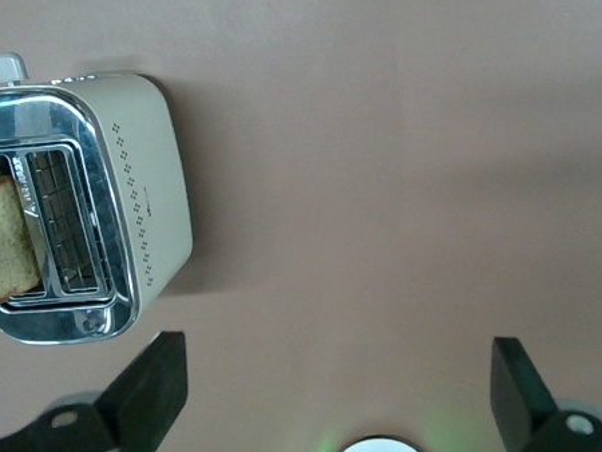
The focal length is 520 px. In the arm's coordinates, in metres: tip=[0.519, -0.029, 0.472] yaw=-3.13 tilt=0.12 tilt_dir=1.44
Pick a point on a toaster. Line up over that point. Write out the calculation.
Toaster: pixel (87, 146)
Where the gripper would land: (370, 139)
Gap right in the picture ≈ -0.244 m
Gap up in the picture ≈ 0.026 m
Picture right, in the arm's axes = (cos(yaw), sin(yaw)) = (cos(-3.13), sin(-3.13)) = (-1.000, -0.012)
Picture up, in the arm's axes = (-sin(yaw), cos(yaw)) = (0.012, -1.000)
Move = gap right · picture right + gap up · picture up = -0.244 · (-1.000, -0.012) + 0.026 · (0.012, -1.000) = (0.244, -0.023) m
New position = tip + move = (0.519, -0.029) + (0.244, -0.023) = (0.763, -0.052) m
Length of the move = √(0.244² + (-0.023)²) = 0.245 m
Lined up already (within 0.02 m)? 0.245 ≥ 0.02, so no
